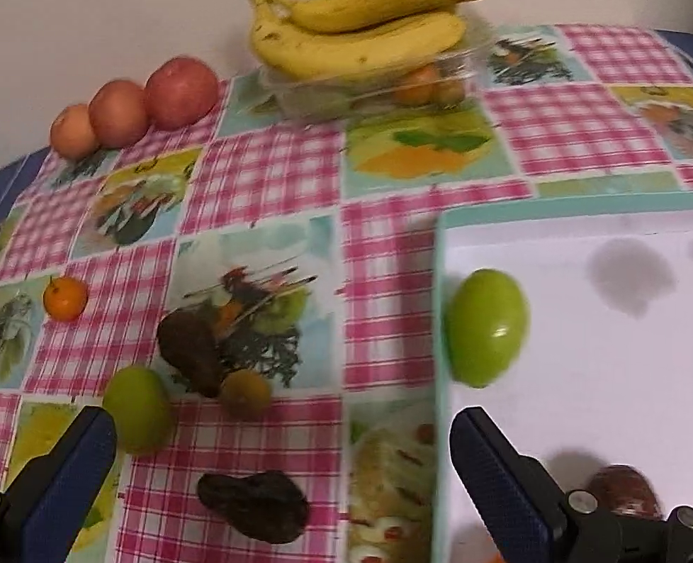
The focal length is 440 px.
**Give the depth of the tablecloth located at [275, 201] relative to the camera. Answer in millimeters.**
294 millimeters.

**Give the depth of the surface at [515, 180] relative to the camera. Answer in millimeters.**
256 millimeters.

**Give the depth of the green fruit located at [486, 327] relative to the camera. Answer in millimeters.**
177 millimeters.

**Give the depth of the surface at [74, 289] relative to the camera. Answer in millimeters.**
275 millimeters.

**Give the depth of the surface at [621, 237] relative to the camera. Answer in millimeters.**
219 millimeters.

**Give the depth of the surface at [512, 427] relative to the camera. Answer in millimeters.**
180 millimeters.

